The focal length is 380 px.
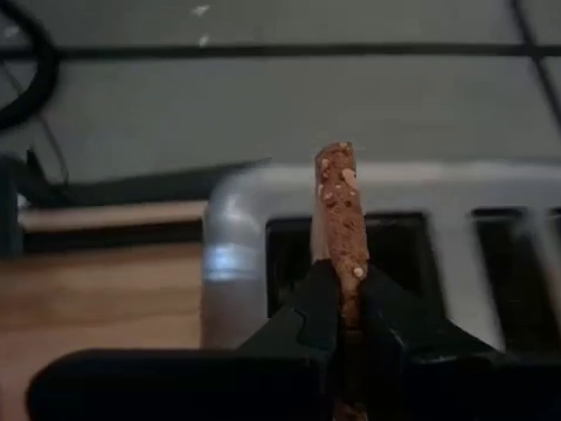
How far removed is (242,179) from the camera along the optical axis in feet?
0.63

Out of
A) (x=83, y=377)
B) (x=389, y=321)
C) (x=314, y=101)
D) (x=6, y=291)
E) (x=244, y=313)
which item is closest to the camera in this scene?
(x=83, y=377)

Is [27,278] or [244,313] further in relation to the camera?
[27,278]

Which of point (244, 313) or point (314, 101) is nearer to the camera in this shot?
point (244, 313)

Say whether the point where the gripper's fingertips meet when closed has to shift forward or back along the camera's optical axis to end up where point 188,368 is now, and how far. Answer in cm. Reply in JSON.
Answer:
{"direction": "back", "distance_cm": 7.3}

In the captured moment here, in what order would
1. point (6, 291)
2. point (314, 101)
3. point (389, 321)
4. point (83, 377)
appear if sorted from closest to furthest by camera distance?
point (83, 377)
point (389, 321)
point (6, 291)
point (314, 101)

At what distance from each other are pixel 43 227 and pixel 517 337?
37.0 cm

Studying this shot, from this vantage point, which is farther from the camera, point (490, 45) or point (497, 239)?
point (490, 45)

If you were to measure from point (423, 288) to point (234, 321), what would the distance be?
0.09 m

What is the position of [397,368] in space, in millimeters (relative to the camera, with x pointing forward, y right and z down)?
(62, 20, 27)

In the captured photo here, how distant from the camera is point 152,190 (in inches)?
15.93

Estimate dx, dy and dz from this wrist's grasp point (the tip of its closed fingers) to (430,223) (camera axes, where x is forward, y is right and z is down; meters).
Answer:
(0.071, 0.054, -0.014)

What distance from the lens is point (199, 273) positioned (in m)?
0.35

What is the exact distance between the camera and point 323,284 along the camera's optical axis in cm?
8.6

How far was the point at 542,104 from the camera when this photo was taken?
4.738ft

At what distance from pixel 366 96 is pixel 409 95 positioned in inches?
6.87

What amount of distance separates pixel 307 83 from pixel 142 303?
1.26m

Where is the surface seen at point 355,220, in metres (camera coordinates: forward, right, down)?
(0.099, 0.020, 0.003)

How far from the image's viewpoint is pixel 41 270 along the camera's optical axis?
350 millimetres

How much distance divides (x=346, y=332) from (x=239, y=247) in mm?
96

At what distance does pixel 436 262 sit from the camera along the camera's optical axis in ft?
0.57

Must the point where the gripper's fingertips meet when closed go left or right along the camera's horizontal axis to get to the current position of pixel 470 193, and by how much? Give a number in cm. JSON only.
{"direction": "right", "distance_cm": 7.7}

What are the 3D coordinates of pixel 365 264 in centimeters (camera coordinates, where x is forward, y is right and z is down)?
(9.3, 2.1, 1.4)

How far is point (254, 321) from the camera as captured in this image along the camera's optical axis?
0.16 meters

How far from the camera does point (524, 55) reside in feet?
5.03

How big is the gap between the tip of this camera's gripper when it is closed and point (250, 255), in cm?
7.3

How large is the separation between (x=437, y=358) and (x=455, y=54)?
69.53 inches
